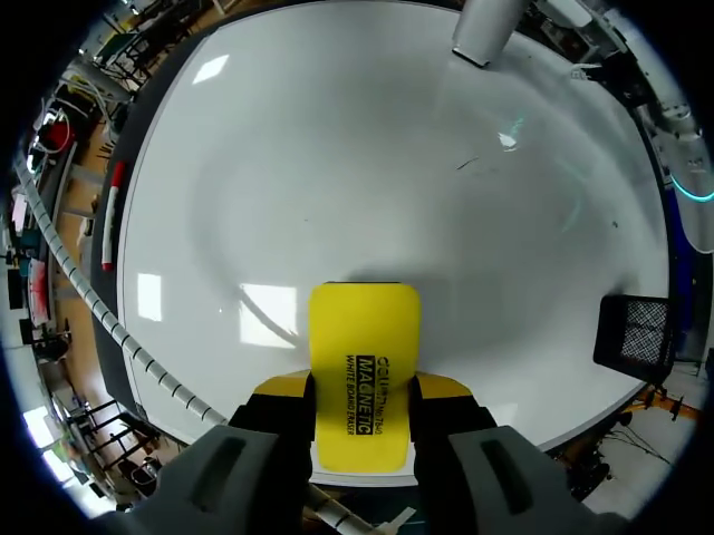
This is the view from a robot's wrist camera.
> Compute the depth of the yellow block eraser at 365,357 in camera coordinates. [mm] Digits only.
93
> Give me the range from the camera to the spot at 340,436. [mm] Digits only.
91
> How much distance separates the camera from the spot at 510,372, in mm? Digits only.
145
> Distance of the spot at 385,287 from the lens, in mm? Digits only.
97
> whether the spot at 395,388 is farther from the viewer than the spot at 228,117
No.
